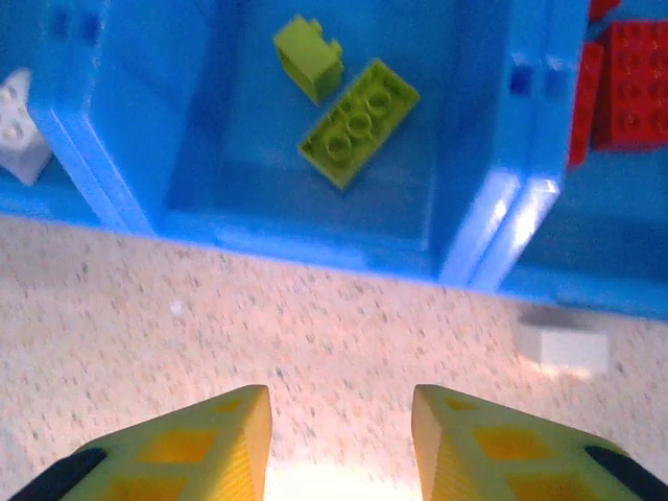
From the camera's view, does putting your hand on the right side of the small block at 309,56 and pushing move the small block at 309,56 toward the white brick at 20,125?
yes
Suppose something hits the white brick at 20,125 on the side opposite the small block at 309,56. Does the white brick at 20,125 move right or left in the image?
right
